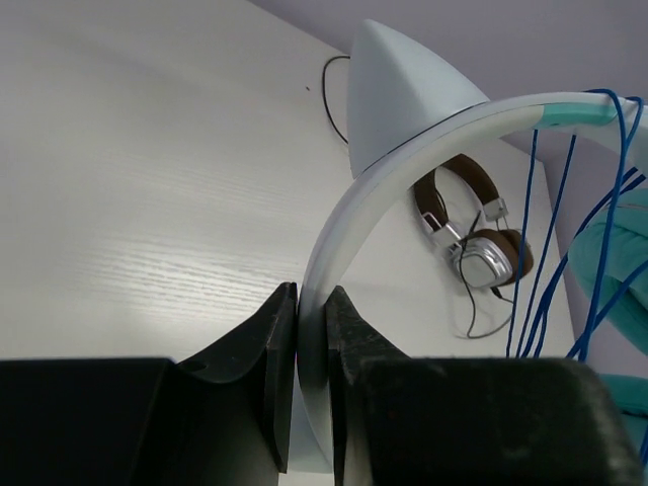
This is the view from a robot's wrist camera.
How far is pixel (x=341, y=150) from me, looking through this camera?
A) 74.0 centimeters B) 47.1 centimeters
B)
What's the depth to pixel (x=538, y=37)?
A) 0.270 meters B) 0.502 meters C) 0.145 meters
B)
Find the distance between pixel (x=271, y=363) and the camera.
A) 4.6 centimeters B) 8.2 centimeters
B)
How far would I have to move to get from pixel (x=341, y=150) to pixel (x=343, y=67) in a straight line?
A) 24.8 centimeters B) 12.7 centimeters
B)
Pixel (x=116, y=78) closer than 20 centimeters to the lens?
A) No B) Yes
A)
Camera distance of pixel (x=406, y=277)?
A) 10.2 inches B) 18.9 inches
B)
